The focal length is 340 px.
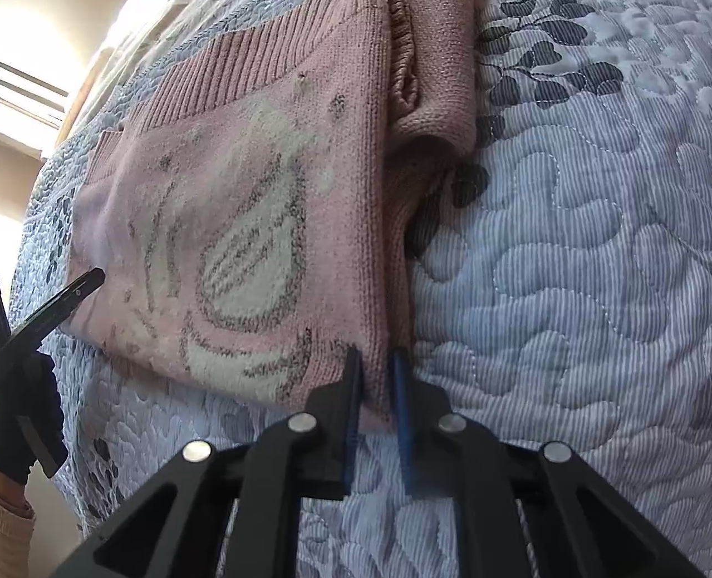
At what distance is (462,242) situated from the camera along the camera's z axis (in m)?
0.116

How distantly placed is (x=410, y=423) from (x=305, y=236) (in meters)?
0.092

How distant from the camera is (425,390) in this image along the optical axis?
0.092 metres

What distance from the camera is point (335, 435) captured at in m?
0.078

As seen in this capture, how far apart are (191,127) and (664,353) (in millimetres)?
280

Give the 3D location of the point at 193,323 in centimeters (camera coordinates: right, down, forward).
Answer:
(-9.8, 2.1, 18.9)

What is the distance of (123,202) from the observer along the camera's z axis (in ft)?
0.756

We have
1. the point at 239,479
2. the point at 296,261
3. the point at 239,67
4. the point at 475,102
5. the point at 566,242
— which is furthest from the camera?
the point at 239,67

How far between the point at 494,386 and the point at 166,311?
0.208m

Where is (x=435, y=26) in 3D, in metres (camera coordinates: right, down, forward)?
(0.035, -0.122, 0.121)

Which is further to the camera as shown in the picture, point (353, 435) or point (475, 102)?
point (475, 102)

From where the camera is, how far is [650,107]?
8.0 centimetres

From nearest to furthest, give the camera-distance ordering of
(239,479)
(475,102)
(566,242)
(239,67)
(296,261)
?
1. (239,479)
2. (566,242)
3. (475,102)
4. (296,261)
5. (239,67)

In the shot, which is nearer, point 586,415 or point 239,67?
point 586,415

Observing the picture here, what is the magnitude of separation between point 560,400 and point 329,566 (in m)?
0.121

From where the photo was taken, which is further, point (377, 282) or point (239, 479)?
point (377, 282)

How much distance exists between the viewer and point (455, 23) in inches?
4.73

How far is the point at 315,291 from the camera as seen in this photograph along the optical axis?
0.455 ft

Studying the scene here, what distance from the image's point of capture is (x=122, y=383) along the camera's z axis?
0.230 metres

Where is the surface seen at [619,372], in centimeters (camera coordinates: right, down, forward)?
(7.9, 2.6, 7.9)

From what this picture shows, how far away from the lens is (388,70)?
0.118 m

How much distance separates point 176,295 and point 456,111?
198mm

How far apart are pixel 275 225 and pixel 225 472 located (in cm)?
11.3
